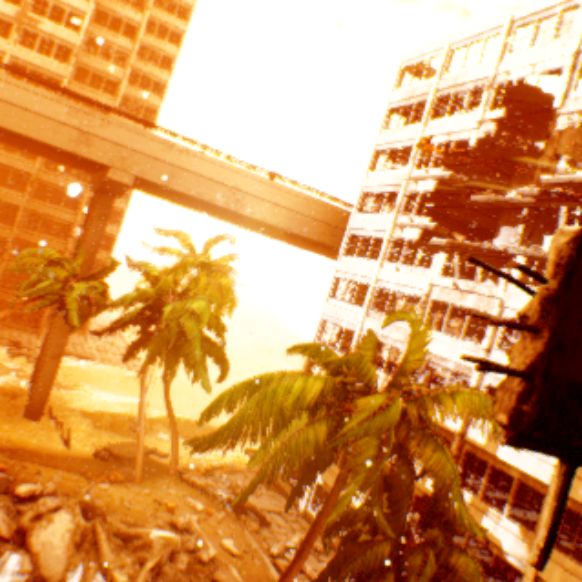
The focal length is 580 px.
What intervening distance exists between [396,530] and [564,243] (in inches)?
565

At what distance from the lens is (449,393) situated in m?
15.2

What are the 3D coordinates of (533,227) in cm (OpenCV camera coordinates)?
(1345, -375, 3310)

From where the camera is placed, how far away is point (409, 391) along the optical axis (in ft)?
55.9

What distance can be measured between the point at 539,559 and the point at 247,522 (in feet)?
102

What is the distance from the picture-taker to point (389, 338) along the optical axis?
32.9 metres

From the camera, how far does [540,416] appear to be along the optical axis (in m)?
1.95

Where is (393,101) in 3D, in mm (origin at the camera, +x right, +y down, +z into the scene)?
(6855, -13067, 39149)

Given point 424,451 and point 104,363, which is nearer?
point 424,451

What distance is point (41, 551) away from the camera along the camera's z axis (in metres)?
20.2

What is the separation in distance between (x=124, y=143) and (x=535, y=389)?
3664 centimetres

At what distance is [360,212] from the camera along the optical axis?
3992cm

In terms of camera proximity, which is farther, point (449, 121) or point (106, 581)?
point (449, 121)

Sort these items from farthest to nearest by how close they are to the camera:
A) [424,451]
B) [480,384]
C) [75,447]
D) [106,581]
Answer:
1. [75,447]
2. [480,384]
3. [106,581]
4. [424,451]

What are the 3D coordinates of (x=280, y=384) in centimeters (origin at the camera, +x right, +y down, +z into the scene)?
(-30, 215, 1418)

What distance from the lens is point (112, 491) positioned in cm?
2746

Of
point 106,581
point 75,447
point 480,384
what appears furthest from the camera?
point 75,447

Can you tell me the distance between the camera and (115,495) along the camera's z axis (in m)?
27.2

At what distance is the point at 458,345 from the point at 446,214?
1626cm

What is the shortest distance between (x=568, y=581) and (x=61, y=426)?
3011cm

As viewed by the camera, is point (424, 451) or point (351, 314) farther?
point (351, 314)

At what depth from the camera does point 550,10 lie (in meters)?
28.6

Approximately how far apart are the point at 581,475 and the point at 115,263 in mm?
25270
